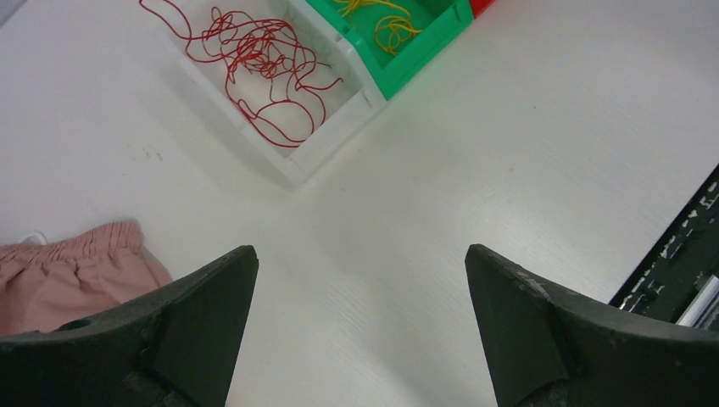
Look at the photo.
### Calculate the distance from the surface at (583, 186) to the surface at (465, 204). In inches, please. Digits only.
4.7

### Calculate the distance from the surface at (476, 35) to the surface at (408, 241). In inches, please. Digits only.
9.1

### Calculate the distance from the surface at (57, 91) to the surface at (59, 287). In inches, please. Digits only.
8.9

